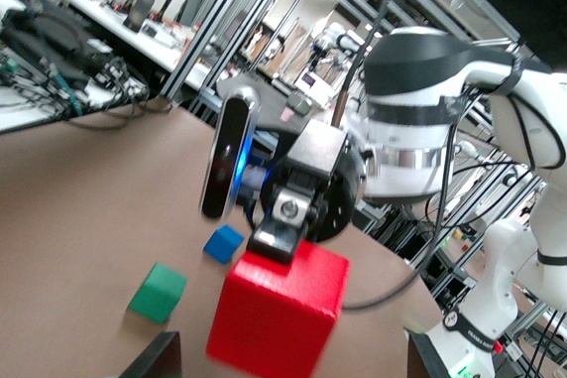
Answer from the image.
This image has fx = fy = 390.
Input: Tell me the width of the red block in the real world. In mm, please. No need to be exact. Format: JSON
Output: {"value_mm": 78}
Input: What is the depth value of the red block? In mm, please. No need to be exact. Format: JSON
Output: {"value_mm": 258}
